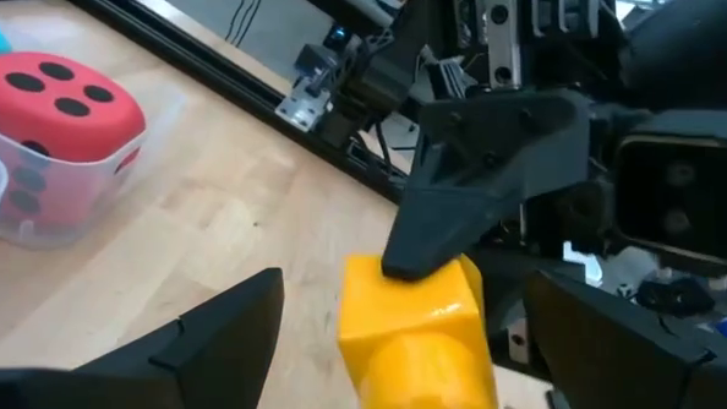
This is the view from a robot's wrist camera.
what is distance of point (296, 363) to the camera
0.289 m
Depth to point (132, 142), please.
0.256 m
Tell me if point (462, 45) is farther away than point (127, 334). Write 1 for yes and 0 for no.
0
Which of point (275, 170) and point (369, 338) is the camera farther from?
Point (275, 170)
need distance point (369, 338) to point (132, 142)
0.238 m
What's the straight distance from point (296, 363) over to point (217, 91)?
0.368 m
